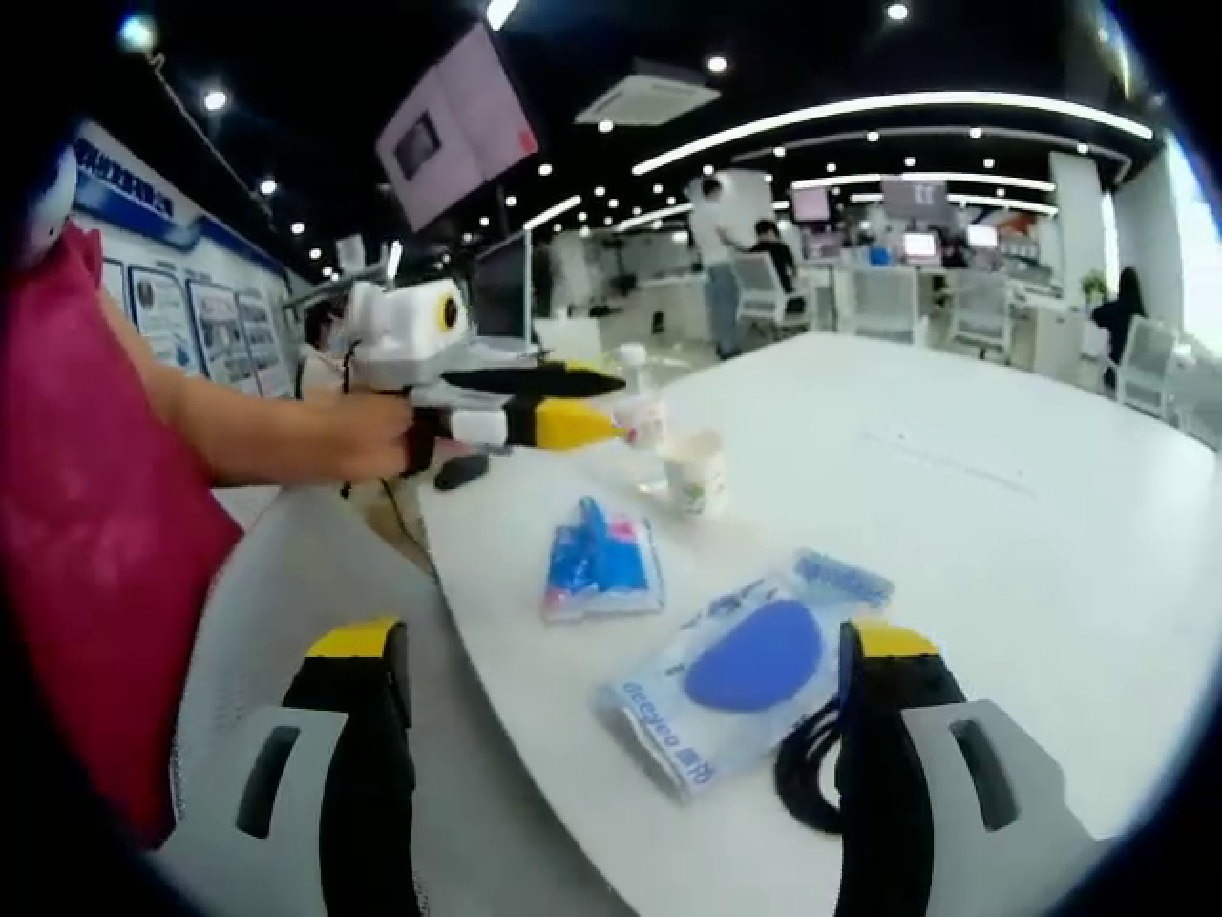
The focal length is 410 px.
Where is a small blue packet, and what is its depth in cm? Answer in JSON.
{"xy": [604, 572], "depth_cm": 33.9}
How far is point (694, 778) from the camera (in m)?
0.17
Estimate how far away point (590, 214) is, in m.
4.89
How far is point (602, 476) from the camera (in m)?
0.56
